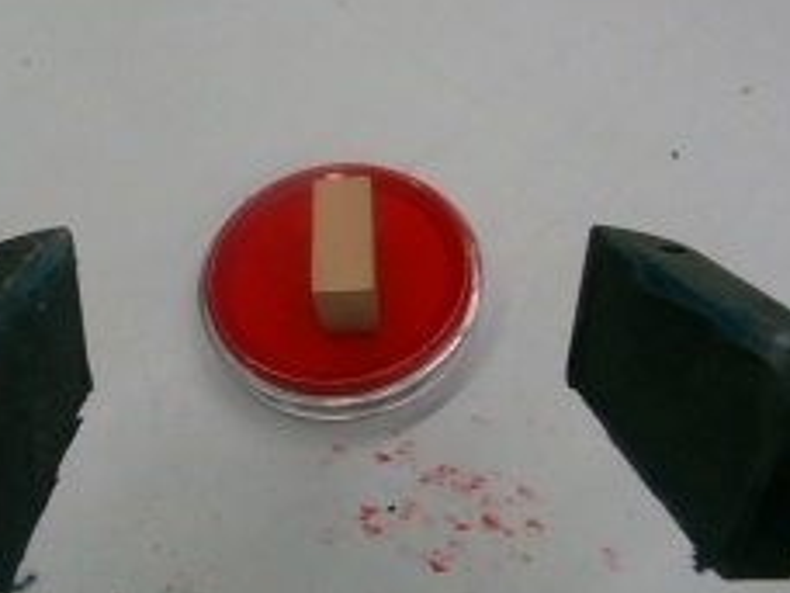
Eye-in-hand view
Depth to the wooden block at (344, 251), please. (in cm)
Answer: 18.8
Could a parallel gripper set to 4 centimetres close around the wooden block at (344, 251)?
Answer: Yes.
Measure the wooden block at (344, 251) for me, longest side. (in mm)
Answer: 40
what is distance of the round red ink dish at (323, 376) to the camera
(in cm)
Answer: 19.7
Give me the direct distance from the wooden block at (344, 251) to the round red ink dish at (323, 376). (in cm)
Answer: 3.3
